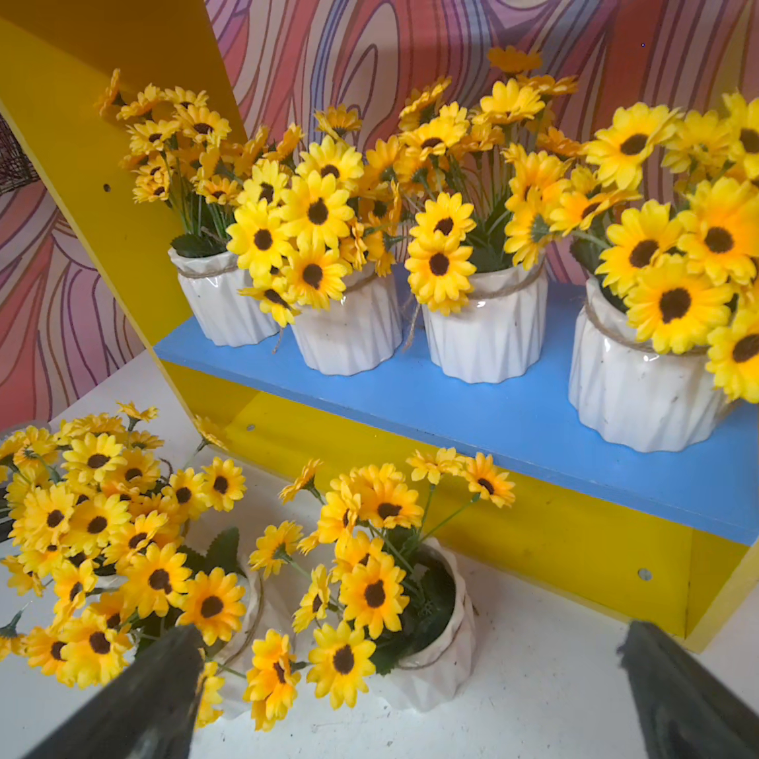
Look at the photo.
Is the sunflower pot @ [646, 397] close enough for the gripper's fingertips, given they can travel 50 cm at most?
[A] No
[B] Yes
B

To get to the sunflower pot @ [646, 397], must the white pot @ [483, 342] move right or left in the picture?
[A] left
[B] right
B

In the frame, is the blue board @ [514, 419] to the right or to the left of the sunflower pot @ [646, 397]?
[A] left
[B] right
A

